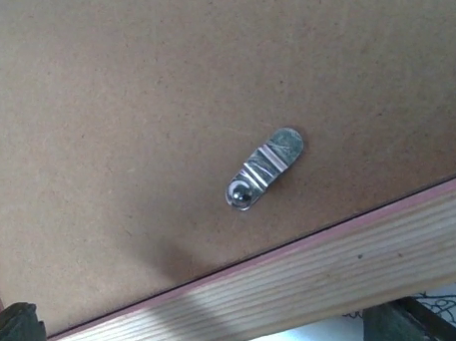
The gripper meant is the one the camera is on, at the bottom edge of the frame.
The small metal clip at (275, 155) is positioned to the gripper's right.
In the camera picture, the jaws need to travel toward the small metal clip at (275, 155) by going up.
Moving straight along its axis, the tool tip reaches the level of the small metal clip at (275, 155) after 1.9cm.
